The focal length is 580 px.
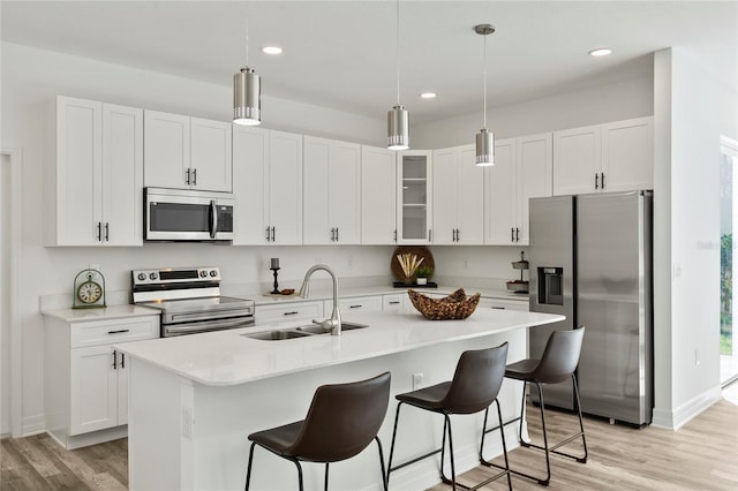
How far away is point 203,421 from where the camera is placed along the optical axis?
2307 mm

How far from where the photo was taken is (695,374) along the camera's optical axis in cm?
459

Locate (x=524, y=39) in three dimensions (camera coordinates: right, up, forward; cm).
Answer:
(106, 140, 393)

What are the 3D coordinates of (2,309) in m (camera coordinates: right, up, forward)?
(-2.59, -0.45, 4.08)

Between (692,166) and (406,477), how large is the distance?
3.29m

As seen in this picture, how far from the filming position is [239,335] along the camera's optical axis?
116 inches

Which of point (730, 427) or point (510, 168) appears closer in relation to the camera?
point (730, 427)

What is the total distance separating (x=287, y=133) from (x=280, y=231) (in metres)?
0.90

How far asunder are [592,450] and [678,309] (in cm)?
134

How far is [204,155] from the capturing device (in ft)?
15.1

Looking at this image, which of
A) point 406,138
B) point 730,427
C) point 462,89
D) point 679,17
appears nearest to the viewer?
point 406,138

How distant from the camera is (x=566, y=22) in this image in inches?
143

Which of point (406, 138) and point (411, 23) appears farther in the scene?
point (411, 23)

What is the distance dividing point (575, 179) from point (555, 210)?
509mm

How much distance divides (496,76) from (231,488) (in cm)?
377

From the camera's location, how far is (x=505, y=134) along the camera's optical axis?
230 inches

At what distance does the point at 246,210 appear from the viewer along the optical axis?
4.89 m

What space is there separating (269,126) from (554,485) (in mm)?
3859

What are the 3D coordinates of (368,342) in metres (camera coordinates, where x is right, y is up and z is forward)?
(0.00, -0.46, 2.72)

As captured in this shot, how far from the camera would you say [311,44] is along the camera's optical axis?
159 inches

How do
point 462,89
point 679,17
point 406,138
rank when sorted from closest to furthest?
point 406,138, point 679,17, point 462,89

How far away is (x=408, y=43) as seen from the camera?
4008mm
